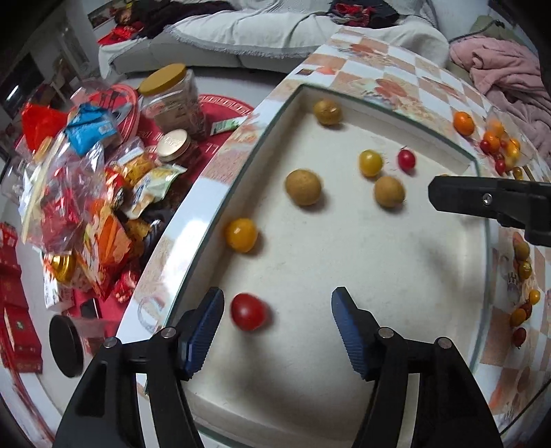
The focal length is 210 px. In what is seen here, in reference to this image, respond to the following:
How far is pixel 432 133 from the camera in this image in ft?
0.509

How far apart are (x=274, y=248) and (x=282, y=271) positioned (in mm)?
17

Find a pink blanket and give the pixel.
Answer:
(506, 72)

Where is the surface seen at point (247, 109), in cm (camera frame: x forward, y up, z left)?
(47.6, 32.7, 7.9)

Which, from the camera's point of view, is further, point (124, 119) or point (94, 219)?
point (124, 119)

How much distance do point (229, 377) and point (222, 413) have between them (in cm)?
3.0

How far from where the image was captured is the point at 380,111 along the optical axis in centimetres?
16.6

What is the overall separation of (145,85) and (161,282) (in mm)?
407

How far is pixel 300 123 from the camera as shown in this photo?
7.55 inches

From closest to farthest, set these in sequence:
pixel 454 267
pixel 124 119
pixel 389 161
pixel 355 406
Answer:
pixel 355 406
pixel 454 267
pixel 389 161
pixel 124 119

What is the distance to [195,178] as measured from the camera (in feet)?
1.312

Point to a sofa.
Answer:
[262,38]

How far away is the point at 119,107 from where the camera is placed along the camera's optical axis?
0.431 m

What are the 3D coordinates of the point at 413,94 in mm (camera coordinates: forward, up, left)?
(227, 222, -213)

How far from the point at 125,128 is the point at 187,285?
53.4cm

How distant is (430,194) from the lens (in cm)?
9.2

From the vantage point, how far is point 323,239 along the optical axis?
0.491 ft

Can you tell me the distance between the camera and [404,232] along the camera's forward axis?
0.489 feet

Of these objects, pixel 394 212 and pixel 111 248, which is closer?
pixel 394 212
